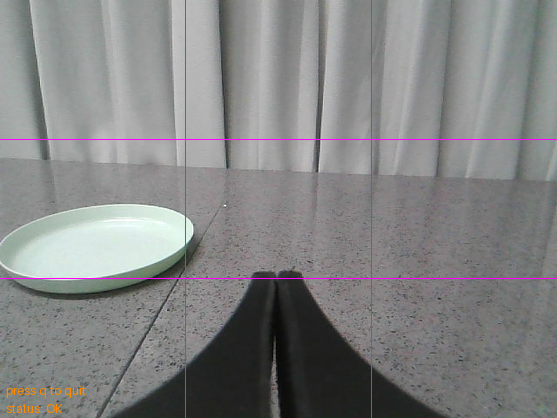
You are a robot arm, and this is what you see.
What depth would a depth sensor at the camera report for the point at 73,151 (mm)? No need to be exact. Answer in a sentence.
I'd estimate 816 millimetres.
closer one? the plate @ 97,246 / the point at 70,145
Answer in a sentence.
That's the plate @ 97,246.
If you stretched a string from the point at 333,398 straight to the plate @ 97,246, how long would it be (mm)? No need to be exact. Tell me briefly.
About 444 millimetres, straight-line.
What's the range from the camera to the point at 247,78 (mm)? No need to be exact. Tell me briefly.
Approximately 770 millimetres.
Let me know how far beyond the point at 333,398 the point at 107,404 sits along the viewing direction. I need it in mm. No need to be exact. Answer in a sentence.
The point at 107,404 sits 197 millimetres further back.
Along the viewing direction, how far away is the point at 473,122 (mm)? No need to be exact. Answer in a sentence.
The camera is 771 millimetres from the point at 473,122.
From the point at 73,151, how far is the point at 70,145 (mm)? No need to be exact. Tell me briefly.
Best guess: 11 millimetres.
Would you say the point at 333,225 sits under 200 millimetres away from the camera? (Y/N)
N
